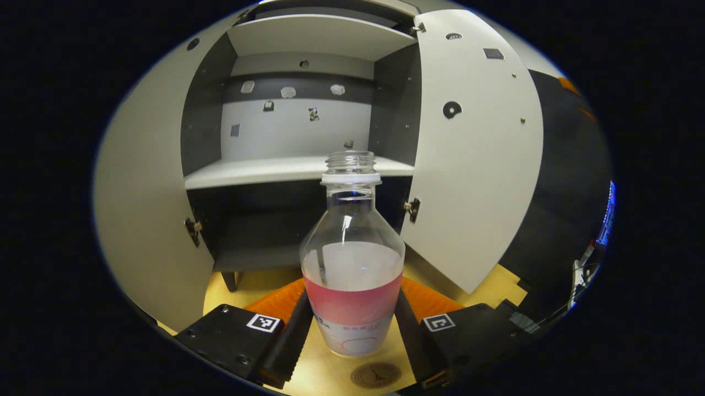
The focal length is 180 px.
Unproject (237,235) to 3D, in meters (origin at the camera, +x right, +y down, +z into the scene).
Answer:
(-0.260, 0.089, 0.331)

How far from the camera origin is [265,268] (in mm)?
270

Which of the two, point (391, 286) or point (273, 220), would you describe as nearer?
point (391, 286)

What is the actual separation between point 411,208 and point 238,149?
524 millimetres

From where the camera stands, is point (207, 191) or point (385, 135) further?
point (385, 135)

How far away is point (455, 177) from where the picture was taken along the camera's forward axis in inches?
10.13

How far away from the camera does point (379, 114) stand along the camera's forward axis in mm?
482

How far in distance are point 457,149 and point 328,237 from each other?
0.898ft

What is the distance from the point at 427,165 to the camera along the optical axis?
1.035 ft

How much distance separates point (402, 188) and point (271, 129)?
1.395 ft

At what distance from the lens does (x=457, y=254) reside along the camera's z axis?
25.3cm

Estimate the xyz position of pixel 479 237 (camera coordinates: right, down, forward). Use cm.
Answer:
(19.9, 6.5, 21.7)

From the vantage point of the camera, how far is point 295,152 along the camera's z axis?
512 mm

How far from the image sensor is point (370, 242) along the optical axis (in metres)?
0.084

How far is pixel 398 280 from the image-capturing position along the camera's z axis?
0.089 meters

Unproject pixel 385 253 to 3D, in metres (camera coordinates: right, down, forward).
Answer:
(0.017, 0.030, 0.084)

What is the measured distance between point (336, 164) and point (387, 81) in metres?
0.516

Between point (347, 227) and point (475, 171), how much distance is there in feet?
0.798

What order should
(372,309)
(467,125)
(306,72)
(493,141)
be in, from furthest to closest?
(306,72) → (467,125) → (493,141) → (372,309)

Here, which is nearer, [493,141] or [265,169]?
[493,141]

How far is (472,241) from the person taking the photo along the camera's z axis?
228 millimetres

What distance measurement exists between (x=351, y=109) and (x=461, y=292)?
0.701 m

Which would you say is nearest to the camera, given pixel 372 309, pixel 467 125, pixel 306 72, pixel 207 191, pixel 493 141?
pixel 372 309
